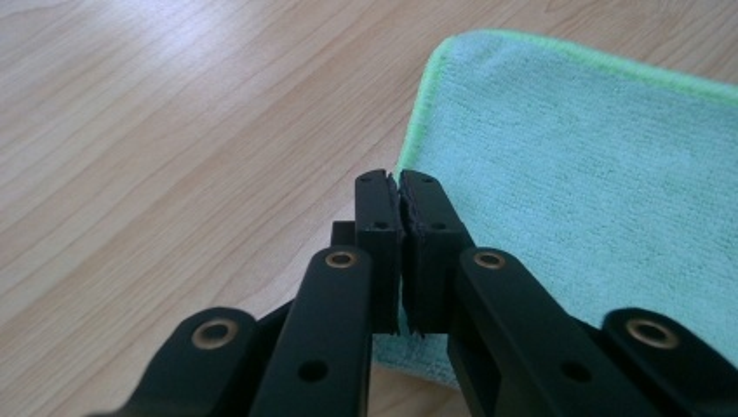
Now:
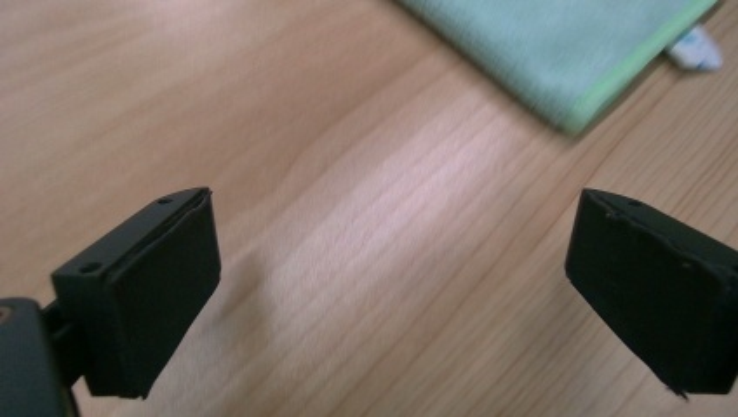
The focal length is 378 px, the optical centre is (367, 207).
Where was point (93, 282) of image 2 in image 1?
on the gripper
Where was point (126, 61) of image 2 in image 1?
out of view
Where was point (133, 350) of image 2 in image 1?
on the gripper
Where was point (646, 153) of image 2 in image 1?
out of view
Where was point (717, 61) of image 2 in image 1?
out of view
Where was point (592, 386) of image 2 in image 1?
out of view
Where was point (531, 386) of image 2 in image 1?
out of view
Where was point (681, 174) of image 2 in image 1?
out of view
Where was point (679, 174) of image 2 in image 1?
out of view
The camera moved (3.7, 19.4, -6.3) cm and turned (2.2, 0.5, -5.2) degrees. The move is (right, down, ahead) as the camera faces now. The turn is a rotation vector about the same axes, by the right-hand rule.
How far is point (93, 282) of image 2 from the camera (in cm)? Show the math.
Same point in image 1: it moves with the camera, so can't triangulate
Depth ≈ 5.6 cm
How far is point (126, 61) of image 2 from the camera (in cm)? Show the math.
Same point in image 1: out of view, so can't triangulate
Depth ≈ 14.2 cm
